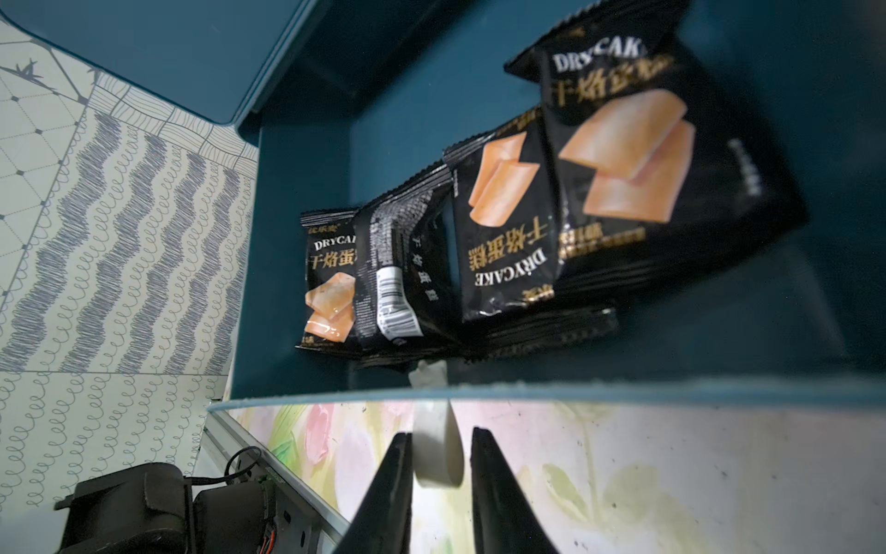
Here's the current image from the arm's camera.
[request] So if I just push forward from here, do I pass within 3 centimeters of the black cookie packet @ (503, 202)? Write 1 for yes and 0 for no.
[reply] 0
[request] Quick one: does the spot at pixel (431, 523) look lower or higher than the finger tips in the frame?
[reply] In the frame, the spot at pixel (431, 523) appears lower than the finger tips.
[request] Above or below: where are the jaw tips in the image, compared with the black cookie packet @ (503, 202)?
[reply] The jaw tips appear below the black cookie packet @ (503, 202) in the image.
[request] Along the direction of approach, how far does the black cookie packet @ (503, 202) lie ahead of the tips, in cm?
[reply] The black cookie packet @ (503, 202) is 4.1 centimeters ahead.
